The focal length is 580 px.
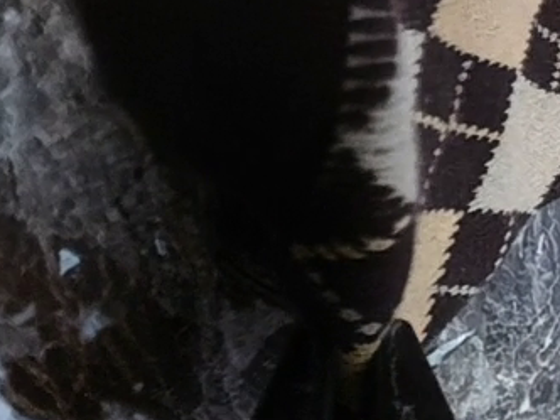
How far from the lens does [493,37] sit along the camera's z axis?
11.2cm

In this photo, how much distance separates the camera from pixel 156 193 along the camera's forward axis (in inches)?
3.77

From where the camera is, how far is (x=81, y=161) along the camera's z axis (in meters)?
0.089

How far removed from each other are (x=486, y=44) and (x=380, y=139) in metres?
0.059

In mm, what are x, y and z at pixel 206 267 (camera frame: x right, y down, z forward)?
(-13, 10, 102)

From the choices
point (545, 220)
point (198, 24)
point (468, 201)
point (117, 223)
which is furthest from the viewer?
point (545, 220)

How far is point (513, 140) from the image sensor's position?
12.1 cm

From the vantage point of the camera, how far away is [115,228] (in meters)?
0.093

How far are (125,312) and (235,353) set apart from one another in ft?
0.075

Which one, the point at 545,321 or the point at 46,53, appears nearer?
the point at 46,53

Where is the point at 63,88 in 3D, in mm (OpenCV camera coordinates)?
(-35, -18, 86)

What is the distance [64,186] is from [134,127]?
1.5cm

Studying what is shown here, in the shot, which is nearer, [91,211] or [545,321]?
[91,211]

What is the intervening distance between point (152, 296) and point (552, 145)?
99mm

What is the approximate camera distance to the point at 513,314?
0.491ft

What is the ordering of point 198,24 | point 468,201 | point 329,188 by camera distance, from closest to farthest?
point 198,24
point 329,188
point 468,201

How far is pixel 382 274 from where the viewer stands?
0.077 meters

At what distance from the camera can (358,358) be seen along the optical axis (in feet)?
0.255

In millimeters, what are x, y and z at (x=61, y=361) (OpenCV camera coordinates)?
(-36, 26, 90)

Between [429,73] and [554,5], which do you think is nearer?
[429,73]

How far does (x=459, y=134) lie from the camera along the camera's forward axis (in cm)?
11.0
